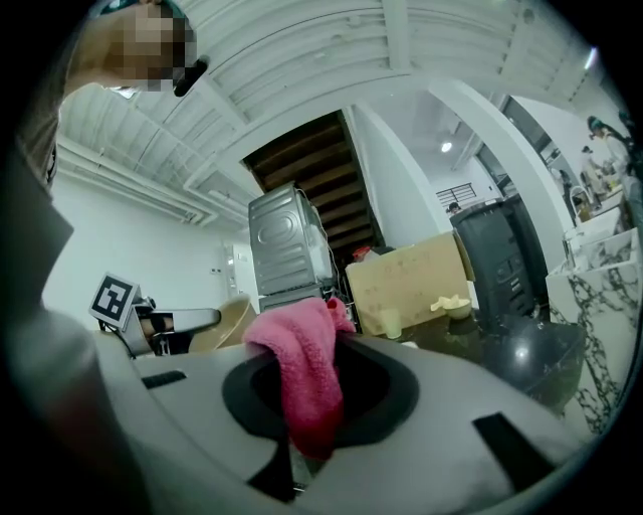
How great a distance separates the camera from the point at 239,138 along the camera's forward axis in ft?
3.845

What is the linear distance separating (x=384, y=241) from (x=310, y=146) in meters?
1.768

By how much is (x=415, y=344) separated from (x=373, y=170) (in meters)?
1.759

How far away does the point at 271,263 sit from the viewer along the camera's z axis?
1.074 metres

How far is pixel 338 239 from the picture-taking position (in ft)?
8.280

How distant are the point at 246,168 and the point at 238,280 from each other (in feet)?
6.044

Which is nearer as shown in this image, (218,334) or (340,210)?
(218,334)

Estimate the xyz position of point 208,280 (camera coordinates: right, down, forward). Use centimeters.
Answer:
(-177.8, 41.8, 202.8)

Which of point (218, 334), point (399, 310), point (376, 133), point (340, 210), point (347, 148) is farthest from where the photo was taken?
point (340, 210)

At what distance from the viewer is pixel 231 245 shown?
2572 mm

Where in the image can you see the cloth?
[300,372]

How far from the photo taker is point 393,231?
5.625 feet

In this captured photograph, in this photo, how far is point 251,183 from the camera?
178.4 cm

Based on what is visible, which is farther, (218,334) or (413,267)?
(413,267)

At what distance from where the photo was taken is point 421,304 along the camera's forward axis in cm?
55.5

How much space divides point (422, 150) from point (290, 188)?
8.971 ft

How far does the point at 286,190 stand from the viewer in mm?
1148

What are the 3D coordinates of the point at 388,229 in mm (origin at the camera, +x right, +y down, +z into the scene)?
(886, -316, 1917)
